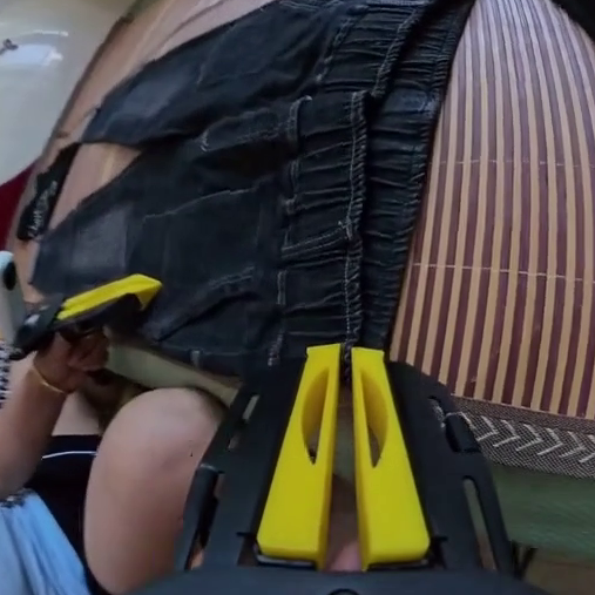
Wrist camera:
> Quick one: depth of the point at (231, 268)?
The camera is separated from the point at (231, 268) by 12.4 in.
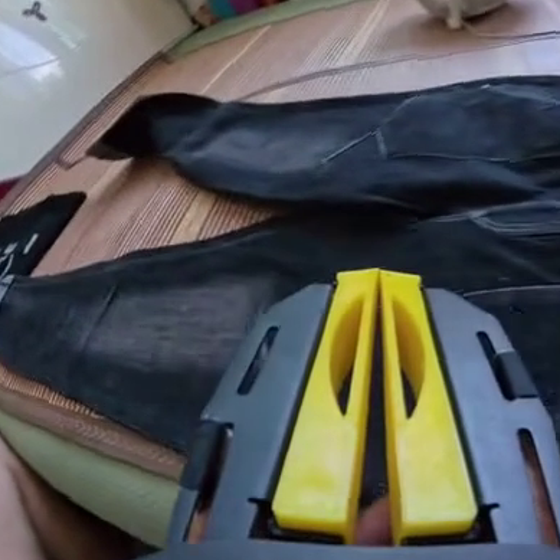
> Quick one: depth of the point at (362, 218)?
The camera is separated from the point at (362, 218) by 16.6 in.
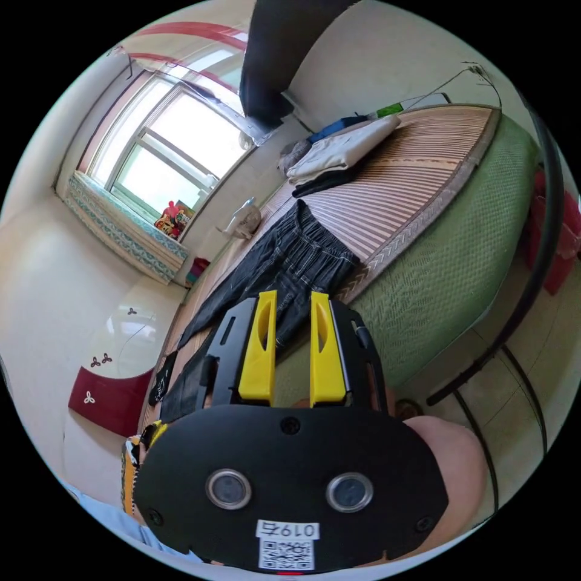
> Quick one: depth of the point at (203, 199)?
The camera is separated from the point at (203, 199) by 66.9 in.
